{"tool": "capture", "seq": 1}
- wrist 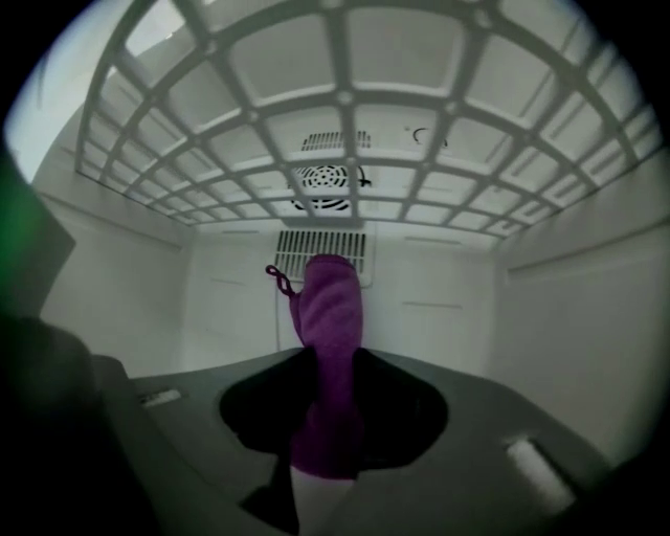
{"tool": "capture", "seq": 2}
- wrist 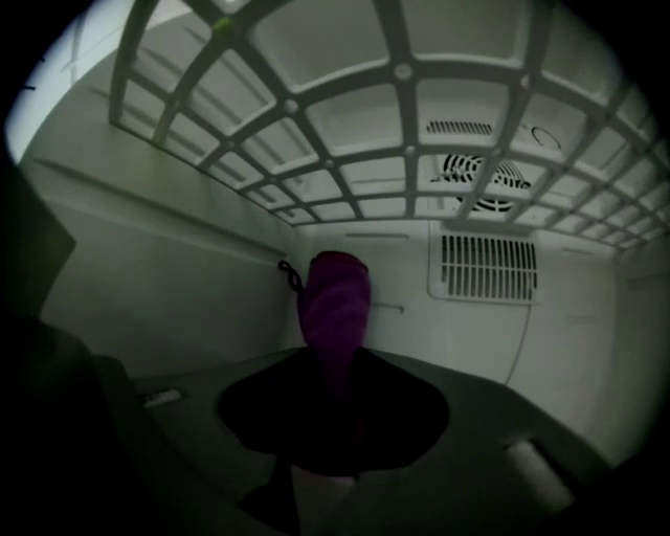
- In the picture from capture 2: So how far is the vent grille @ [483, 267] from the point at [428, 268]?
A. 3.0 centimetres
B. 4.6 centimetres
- B
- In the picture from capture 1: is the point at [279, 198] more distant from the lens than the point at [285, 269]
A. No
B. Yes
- A
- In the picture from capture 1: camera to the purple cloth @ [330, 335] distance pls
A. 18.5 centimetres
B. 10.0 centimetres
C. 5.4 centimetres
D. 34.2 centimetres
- B
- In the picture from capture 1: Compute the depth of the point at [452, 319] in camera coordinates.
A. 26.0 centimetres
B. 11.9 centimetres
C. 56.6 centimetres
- B
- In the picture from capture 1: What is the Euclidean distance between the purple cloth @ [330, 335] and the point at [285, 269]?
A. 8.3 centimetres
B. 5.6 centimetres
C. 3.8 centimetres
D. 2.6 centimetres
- A
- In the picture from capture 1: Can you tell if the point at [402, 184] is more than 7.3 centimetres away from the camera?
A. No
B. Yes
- B
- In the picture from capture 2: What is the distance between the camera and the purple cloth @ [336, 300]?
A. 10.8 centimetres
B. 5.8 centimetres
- A
